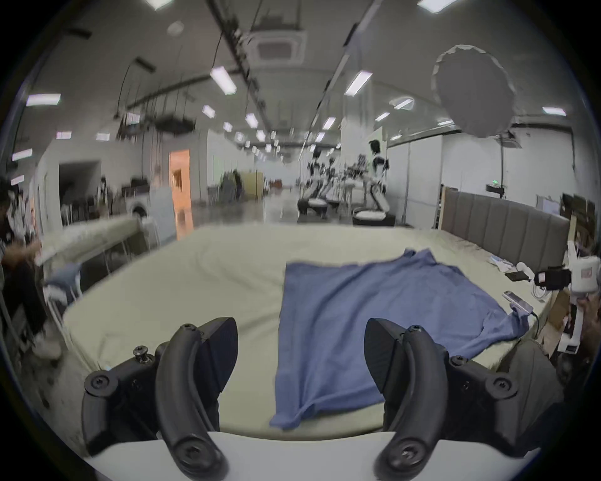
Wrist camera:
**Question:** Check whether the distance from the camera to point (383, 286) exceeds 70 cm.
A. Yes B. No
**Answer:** B. No

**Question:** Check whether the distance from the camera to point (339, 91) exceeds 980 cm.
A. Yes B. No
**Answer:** B. No

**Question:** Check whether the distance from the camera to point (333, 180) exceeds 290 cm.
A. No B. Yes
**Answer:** B. Yes

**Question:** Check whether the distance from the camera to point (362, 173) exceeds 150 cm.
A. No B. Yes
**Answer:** B. Yes

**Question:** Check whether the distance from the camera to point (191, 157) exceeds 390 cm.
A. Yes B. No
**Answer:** A. Yes

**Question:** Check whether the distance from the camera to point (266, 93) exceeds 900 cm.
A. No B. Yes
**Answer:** A. No

